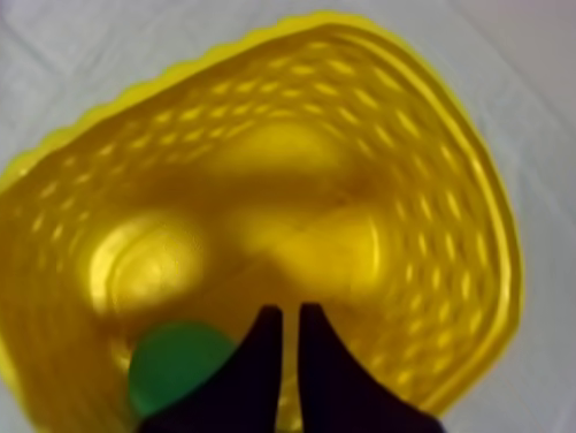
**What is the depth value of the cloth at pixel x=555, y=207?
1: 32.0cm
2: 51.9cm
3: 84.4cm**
1

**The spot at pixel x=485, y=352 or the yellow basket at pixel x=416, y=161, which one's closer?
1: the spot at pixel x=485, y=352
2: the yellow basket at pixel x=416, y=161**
1

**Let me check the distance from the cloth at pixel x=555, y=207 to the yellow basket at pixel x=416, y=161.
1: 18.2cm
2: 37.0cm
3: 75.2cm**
1

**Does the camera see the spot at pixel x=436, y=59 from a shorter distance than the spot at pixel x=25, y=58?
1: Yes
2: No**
2

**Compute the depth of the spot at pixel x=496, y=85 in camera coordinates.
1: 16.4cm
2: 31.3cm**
2

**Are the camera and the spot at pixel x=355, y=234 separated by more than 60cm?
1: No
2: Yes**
1

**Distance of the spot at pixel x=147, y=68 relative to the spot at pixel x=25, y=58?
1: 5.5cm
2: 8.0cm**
2

